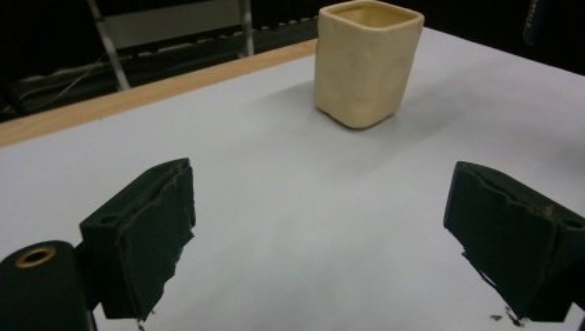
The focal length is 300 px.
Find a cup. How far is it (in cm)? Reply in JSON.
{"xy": [366, 62], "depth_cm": 27.6}
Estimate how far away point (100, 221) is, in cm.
6.2
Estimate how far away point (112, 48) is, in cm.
143.2
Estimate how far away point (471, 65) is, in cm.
47.2
